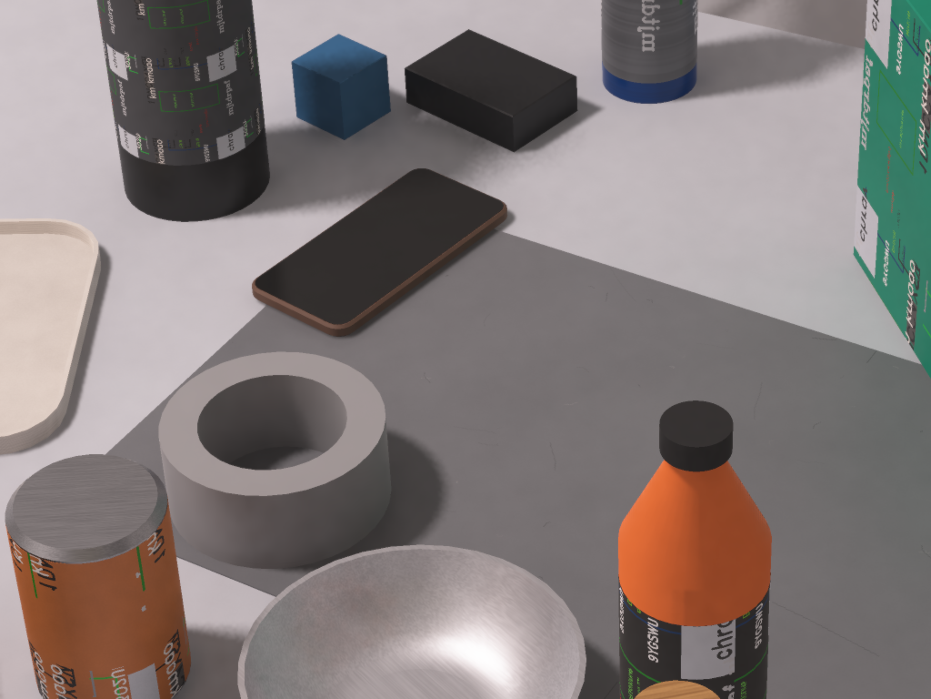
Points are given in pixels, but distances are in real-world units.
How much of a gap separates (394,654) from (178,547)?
5.57 inches

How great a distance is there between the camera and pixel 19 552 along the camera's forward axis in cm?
121.3

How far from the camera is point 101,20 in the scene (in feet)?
5.05

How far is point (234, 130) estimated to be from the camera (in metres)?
1.57

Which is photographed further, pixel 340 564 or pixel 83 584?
pixel 340 564

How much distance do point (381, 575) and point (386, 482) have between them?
0.292 feet

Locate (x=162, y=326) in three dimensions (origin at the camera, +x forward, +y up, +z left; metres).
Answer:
(1.512, 0.013, 0.170)

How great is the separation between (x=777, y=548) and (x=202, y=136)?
1.429ft

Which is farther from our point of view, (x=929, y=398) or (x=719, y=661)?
(x=929, y=398)

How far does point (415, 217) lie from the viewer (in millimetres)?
1569

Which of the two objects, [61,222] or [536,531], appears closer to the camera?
[536,531]

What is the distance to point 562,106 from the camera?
165.4 centimetres

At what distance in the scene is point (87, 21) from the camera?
1781 mm

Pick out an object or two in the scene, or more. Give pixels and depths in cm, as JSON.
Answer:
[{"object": "phone", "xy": [379, 251], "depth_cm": 154.4}, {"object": "can", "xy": [99, 581], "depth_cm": 120.8}]

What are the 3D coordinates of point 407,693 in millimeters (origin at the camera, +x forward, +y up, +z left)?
(1268, -162, 27)

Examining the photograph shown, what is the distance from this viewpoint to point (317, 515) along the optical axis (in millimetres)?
1333

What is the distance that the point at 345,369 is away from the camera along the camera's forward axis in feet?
4.58

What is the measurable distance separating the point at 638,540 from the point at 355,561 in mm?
210
